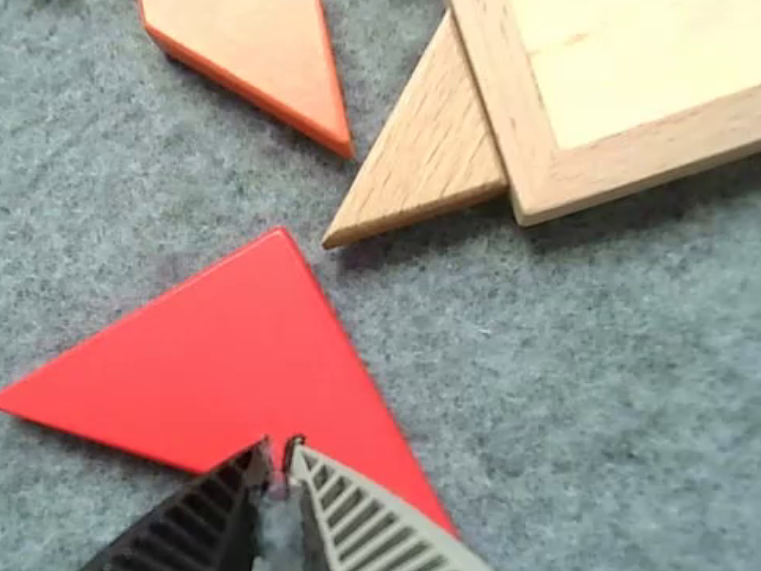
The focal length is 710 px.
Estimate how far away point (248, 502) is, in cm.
11.3
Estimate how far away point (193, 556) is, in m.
0.098
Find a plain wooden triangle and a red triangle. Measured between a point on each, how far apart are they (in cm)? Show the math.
Plain wooden triangle: pixel (423, 144), depth: about 12.8 cm
Red triangle: pixel (221, 360), depth: about 13.1 cm
Gap across the image: about 5.3 cm
Depth gap = 13.1 - 12.8 = 0.3 cm
Straight-line distance = sqrt(gap across the image^2 + depth gap^2) = sqrt(5.3^2 + 0.3^2) = 5.3 cm
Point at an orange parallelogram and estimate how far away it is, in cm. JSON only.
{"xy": [247, 43], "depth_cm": 13.4}
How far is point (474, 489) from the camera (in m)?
0.130
